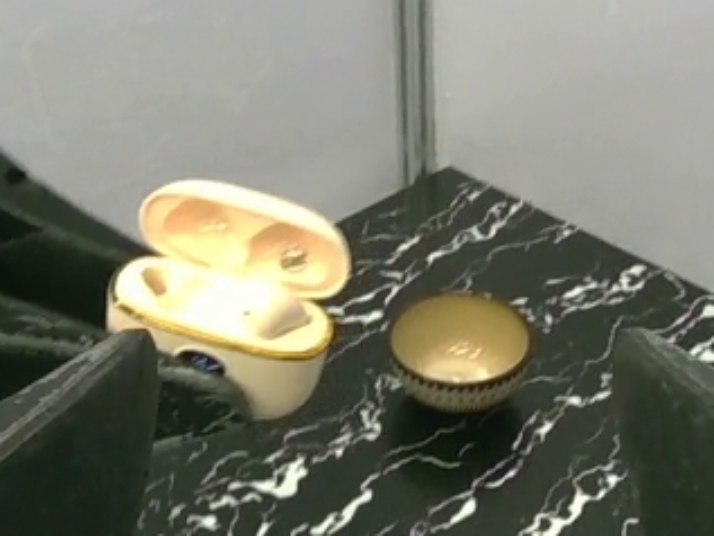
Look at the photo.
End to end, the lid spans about 5cm.
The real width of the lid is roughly 2cm.
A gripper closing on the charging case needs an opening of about 5cm.
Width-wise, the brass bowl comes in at 10cm.
